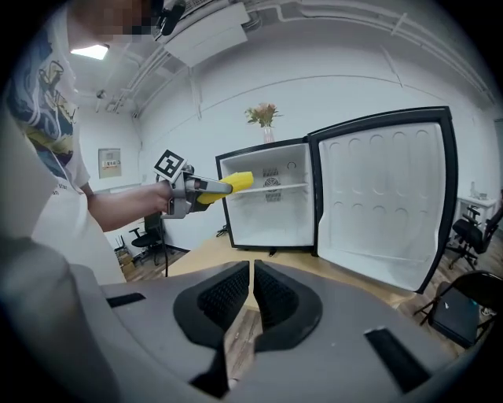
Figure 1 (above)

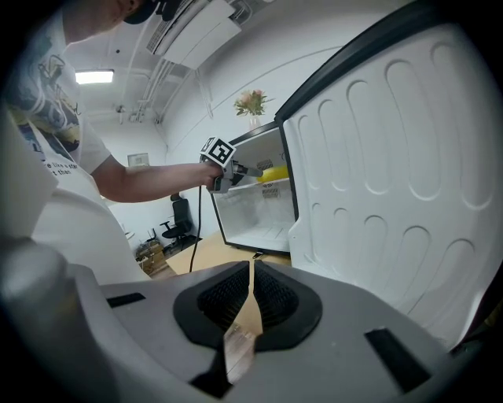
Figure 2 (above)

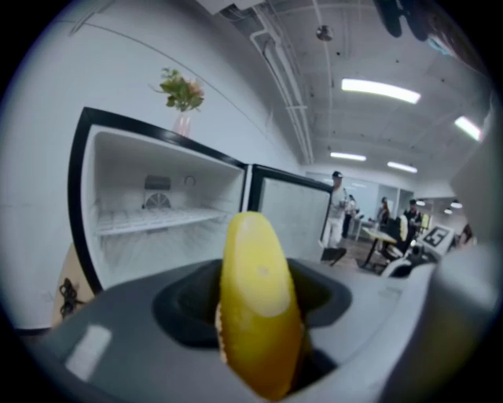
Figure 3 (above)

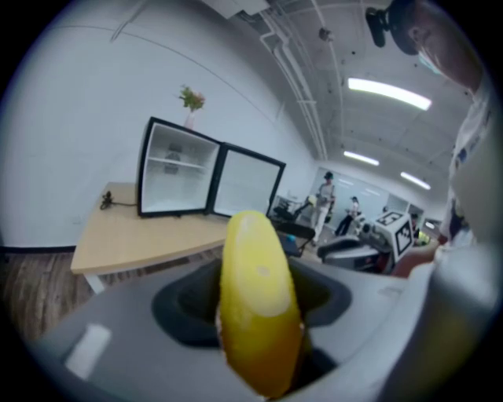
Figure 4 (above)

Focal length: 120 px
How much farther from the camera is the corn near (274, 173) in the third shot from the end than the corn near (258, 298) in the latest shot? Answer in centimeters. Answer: 33.2
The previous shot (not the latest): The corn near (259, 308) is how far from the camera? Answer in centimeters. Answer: 5.8
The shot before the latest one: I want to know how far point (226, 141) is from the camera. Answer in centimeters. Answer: 122.1
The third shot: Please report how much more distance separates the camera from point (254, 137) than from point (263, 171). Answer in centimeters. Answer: 133.6
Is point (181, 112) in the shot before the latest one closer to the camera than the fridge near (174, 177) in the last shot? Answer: yep
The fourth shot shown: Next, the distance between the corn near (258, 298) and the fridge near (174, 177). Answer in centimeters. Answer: 85.4
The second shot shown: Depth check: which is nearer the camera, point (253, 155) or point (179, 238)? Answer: point (253, 155)
